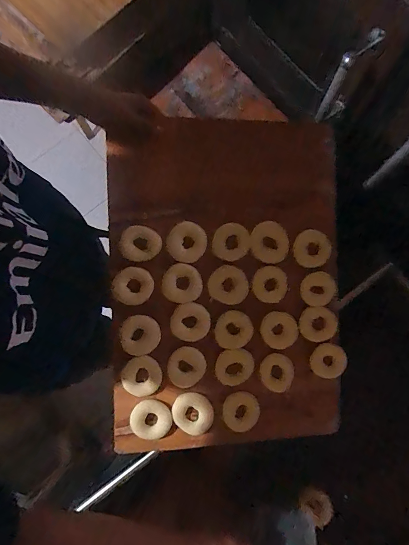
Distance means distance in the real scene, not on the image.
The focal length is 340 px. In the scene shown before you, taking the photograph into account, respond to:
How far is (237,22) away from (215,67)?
0.154 m

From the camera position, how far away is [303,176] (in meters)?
0.670

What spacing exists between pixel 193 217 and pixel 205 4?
74.1 cm

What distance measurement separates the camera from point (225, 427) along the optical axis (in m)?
0.625

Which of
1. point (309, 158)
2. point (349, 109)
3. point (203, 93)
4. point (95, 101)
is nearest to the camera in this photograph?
point (95, 101)

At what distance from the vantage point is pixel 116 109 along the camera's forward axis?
0.607 m

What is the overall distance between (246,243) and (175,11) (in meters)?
0.867

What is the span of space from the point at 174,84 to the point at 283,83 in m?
0.346

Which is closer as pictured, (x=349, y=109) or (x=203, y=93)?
(x=349, y=109)

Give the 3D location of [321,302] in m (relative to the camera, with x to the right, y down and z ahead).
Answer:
(0.227, 0.057, 0.652)

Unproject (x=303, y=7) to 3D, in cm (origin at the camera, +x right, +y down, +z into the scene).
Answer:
(21.1, -56.8, 72.3)

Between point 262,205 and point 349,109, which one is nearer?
point 262,205

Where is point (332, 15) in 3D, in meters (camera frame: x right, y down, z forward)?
(0.257, -0.517, 0.679)

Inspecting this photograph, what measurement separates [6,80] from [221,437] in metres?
0.730

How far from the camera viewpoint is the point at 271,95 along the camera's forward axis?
3.293 feet

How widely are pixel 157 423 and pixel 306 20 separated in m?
0.894

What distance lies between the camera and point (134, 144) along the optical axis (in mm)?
622

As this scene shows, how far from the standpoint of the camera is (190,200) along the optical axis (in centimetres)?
63.5

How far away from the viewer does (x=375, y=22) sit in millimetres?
614

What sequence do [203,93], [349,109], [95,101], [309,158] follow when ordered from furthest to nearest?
[203,93] > [349,109] > [309,158] > [95,101]

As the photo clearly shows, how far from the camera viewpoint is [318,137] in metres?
0.672

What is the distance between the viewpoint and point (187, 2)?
99.6 centimetres
